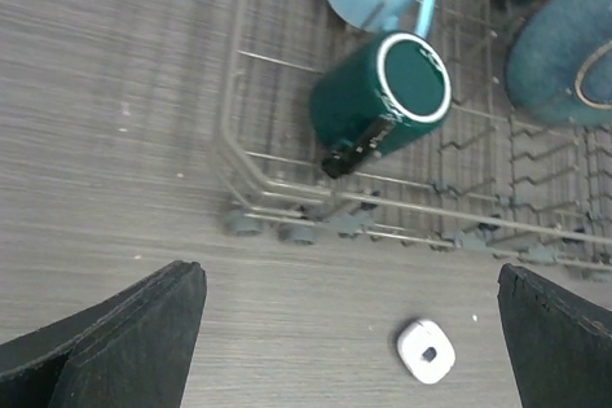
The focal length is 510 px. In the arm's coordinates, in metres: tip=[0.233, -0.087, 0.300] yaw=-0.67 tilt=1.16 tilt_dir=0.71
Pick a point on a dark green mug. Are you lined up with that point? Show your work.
Dark green mug: at (384, 96)
Going straight down, the gripper lands at: (209, 316)
Error right in the picture ≈ 0.090 m
Error up in the picture ≈ 0.147 m
Picture right, in the arm's axes = (cos(yaw), sin(yaw)) = (cos(-0.67), sin(-0.67)) = (0.784, -0.621)
Picture up, in the arm's axes = (-sin(yaw), cos(yaw)) = (0.621, 0.784)
Move = error right · picture right + error up · picture up = 0.090 · (0.784, -0.621) + 0.147 · (0.621, 0.784) = (0.162, 0.059) m
Goal = tip + move = (0.233, -0.087) + (0.162, 0.059) = (0.395, -0.028) m
Distance to move = √(0.162² + 0.059²) = 0.172 m
Lined up (within 0.02 m)? 0.172 ≥ 0.02, so no
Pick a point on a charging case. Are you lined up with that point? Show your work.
Charging case: at (426, 349)
Going straight down, the gripper lands at: (209, 316)
Error right in the picture ≈ 0.183 m
Error up in the picture ≈ -0.026 m
Picture right, in the arm's axes = (cos(yaw), sin(yaw)) = (cos(-0.67), sin(-0.67)) = (0.784, -0.621)
Picture up, in the arm's axes = (-sin(yaw), cos(yaw)) = (0.621, 0.784)
Move = error right · picture right + error up · picture up = 0.183 · (0.784, -0.621) + (-0.026) · (0.621, 0.784) = (0.127, -0.134) m
Goal = tip + move = (0.233, -0.087) + (0.127, -0.134) = (0.360, -0.221) m
Distance to move = √(0.127² + (-0.134)²) = 0.185 m
Lined up (within 0.02 m)? 0.185 ≥ 0.02, so no
